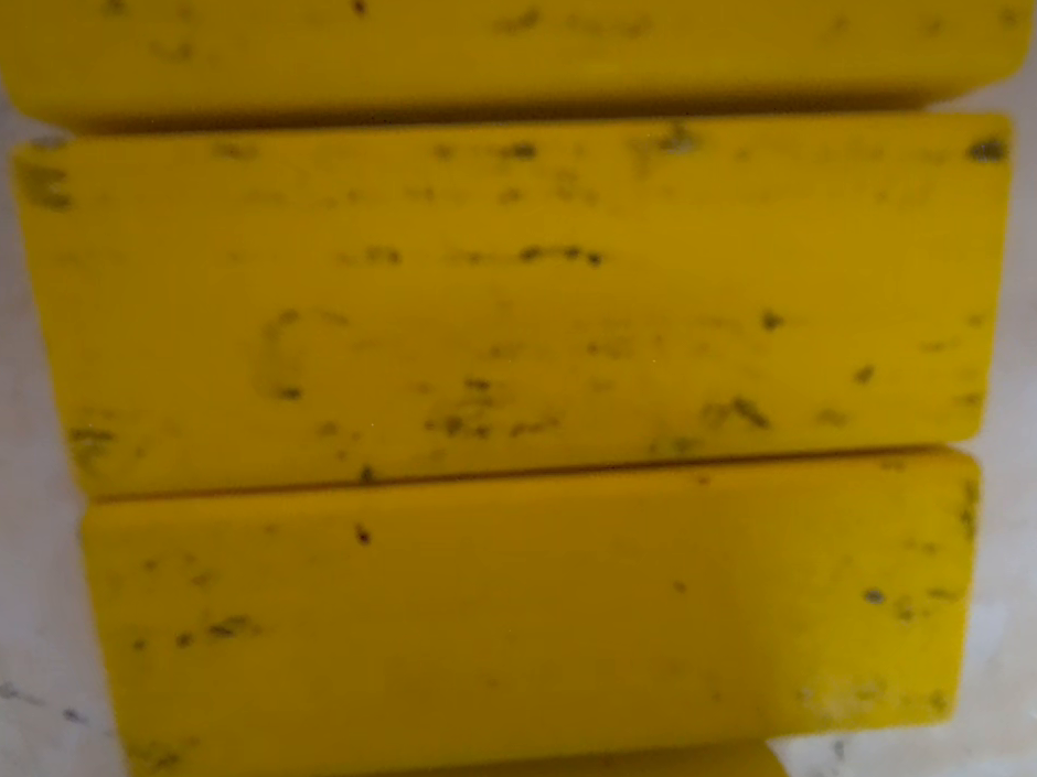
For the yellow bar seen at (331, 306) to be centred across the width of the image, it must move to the right.
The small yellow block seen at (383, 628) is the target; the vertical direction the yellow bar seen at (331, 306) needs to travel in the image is down.
